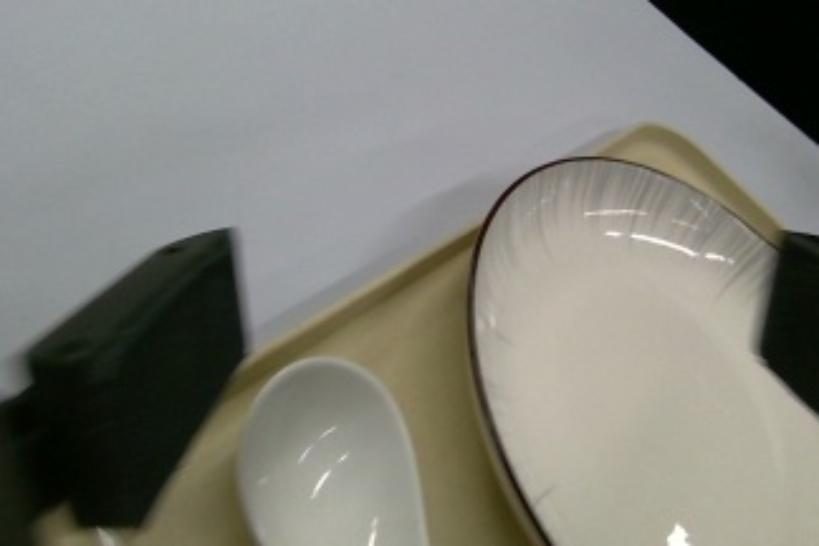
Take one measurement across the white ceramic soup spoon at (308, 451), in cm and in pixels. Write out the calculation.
Real span ≈ 4.3 cm
Edges: (238, 451), (413, 451)
Span in pixels = 413 - 238 = 175 px
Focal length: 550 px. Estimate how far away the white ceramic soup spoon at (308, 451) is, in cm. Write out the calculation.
Distance from the camera = focal length · real span / span in pixels = 550 · 4.3 / 175 = 13.5 cm
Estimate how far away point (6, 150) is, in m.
0.160
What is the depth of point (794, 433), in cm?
21.8
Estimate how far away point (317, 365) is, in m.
0.133
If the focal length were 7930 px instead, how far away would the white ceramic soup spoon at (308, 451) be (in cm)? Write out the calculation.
Distance from the camera = focal length · real span / span in pixels = 7930 · 4.3 / 175 = 194.9 cm
